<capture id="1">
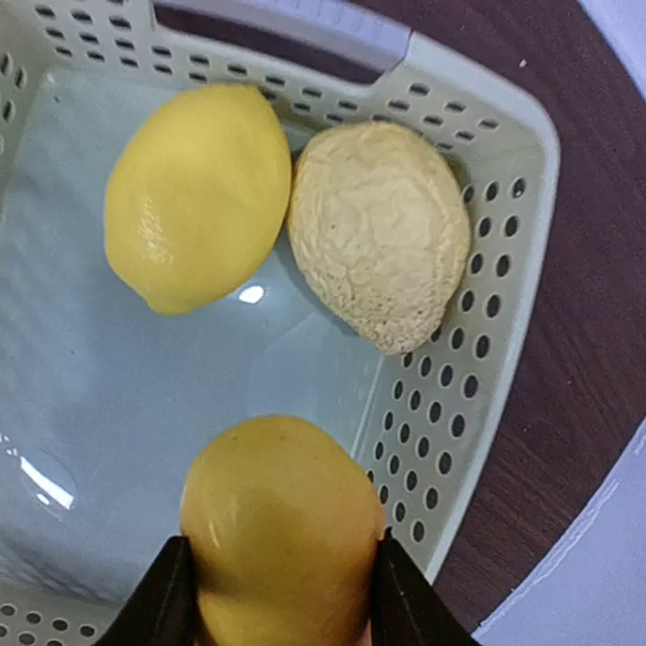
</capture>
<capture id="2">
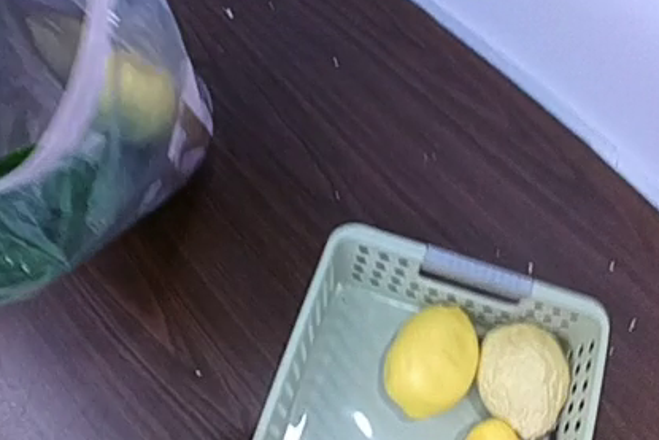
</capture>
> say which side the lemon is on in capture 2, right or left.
right
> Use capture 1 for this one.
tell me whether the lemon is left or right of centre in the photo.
left
